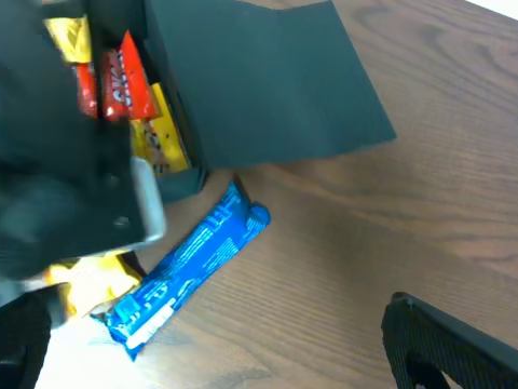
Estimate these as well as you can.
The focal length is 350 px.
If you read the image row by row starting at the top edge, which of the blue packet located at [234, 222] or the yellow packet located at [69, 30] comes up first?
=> The yellow packet
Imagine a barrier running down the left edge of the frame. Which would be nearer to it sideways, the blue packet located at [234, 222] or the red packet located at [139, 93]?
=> The red packet
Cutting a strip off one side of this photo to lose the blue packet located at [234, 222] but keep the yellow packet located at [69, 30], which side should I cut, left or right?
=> Right
